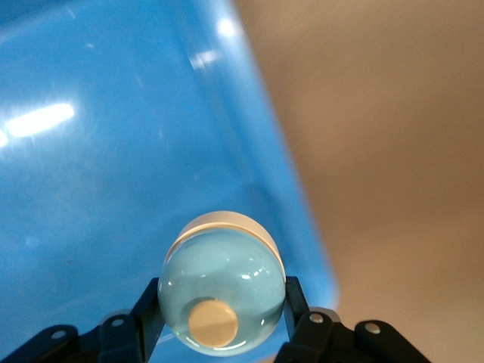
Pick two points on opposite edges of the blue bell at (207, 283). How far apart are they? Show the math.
Real span ≈ 5.6 cm
Endpoints: (158, 283), (285, 283)
Apparent span = 285 - 158 = 127 px
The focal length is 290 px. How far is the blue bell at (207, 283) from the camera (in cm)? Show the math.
Distance = focal length · real span / apparent span = 290 · 5.6 / 127 = 12.8 cm
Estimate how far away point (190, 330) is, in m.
0.12
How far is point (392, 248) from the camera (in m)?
0.22
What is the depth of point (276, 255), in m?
0.14
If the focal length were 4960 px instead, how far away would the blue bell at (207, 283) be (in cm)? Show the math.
Distance = focal length · real span / apparent span = 4960 · 5.6 / 127 = 218.7 cm
